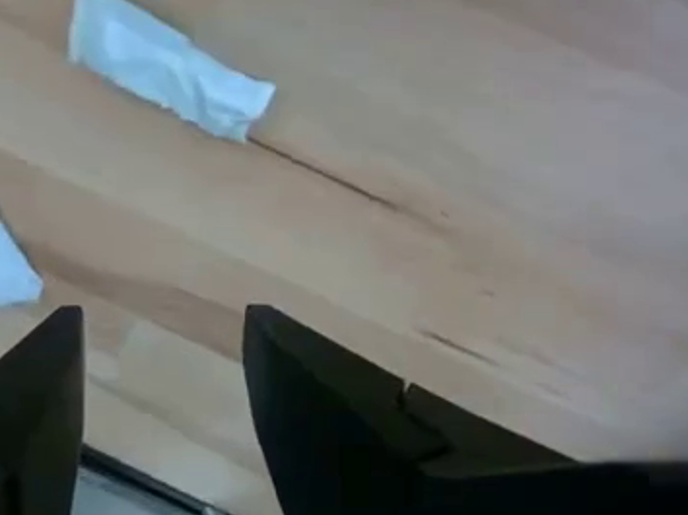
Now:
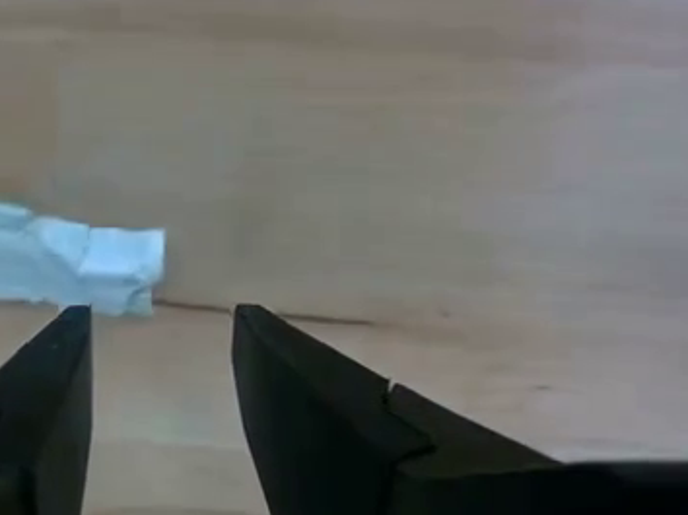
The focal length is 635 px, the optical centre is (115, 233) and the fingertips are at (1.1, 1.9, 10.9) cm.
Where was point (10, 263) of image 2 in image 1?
[161, 73]
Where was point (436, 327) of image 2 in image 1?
[434, 221]
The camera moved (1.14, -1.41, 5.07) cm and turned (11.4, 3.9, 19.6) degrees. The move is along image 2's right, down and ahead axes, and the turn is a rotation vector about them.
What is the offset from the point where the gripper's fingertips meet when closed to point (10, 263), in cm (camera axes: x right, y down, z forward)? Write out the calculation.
Match in image 1: (161, 73)
Lens distortion: small
With the camera's turn undone = (161, 73) rotated by (-11.4, -3.9, -19.6) degrees = (84, 202)
Parallax in x = 84 − 10 = 74 px
Pixels from centre = 84 − 115 = -31 px
Depth = (focal length × move right − pixels from centre × move ahead) ÷ parallax = (635 × 1.14 − (-31) × 5.07) ÷ 74 = (723.9 − (-157.17)) ÷ 74 = 881.07 ÷ 74 = 11.9 cm
Right of the camera = (x − centre x) × depth ÷ focal length = (10 − 115) × 11.9 ÷ 635 = -2.0 cm
Down from the camera = (y − centre y) × depth ÷ focal length = (263 − 233) × 11.9 ÷ 635 = 0.6 cm
From the fingertips = (right, down, depth) − fingertips = (-2.0, 0.6, 11.9) − (1.1, 1.9, 10.9) = (-3.1, -1.3, 1.0) cm
Is that point where the fingertips would close? maybe
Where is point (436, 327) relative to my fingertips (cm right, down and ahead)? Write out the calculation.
Match in image 1: (434, 221)
Lens distortion: small
With the camera's turn undone = (434, 221) rotated by (-11.4, -3.9, -19.6) degrees = (382, 248)
Parallax in y = 248 − 327 = -79 px
Pixels from centre = 248 − 233 = 15 px
Depth = (focal length × move down − pixels from centre × move ahead) ÷ parallax = (635 × (-1.41) − 15 × 5.07) ÷ (-79) = (-895.35 − 76.05) ÷ (-79) = -971.4 ÷ (-79) = 12.3 cm
Right of the camera = (x − centre x) × depth ÷ focal length = (436 − 115) × 12.3 ÷ 635 = 6.2 cm
Down from the camera = (y − centre y) × depth ÷ focal length = (327 − 233) × 12.3 ÷ 635 = 1.8 cm
From the fingertips = (right, down, depth) − fingertips = (6.2, 1.8, 12.3) − (1.1, 1.9, 10.9) = (5.1, -0.1, 1.4) cm
Is that point where the fingertips would close? no
